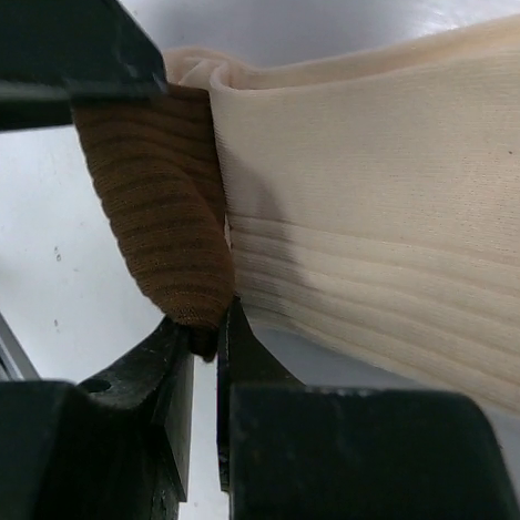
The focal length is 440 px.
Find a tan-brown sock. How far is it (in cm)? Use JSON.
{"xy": [161, 210], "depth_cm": 12.8}
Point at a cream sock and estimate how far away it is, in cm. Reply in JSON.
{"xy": [394, 232], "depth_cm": 11.2}
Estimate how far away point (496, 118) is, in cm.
9.3
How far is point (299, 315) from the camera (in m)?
0.136
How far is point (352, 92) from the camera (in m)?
0.111
